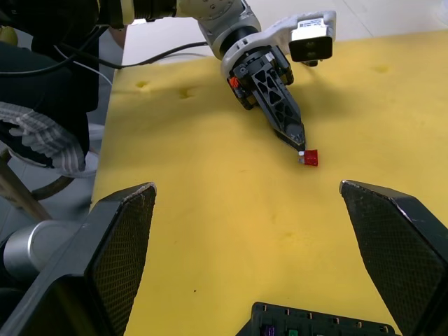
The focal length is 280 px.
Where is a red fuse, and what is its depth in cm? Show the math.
Pixel: (309, 157)
Edges: (299, 158), (317, 158)
Size in pixels = 317 - 299 = 18 px
Actual size ≈ 1.6 cm
Distance from the camera = focal length × actual size / size in pixels = 280 × 1.6 / 18 = 24.9 cm
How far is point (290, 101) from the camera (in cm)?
27.0
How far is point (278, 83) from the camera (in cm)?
27.5
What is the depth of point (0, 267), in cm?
34.1
